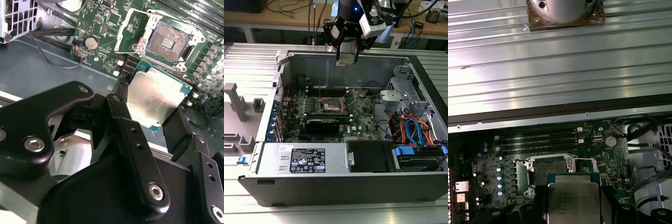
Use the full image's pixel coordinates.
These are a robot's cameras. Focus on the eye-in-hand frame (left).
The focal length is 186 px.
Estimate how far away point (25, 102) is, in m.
0.079
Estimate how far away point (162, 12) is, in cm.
27.1
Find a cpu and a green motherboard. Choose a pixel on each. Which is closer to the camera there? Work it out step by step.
Cpu: pixel (158, 100), depth ≈ 15.0 cm
Green motherboard: pixel (211, 60), depth ≈ 31.3 cm
Depths: 15.0 < 31.3
Closer: cpu
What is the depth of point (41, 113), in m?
0.077
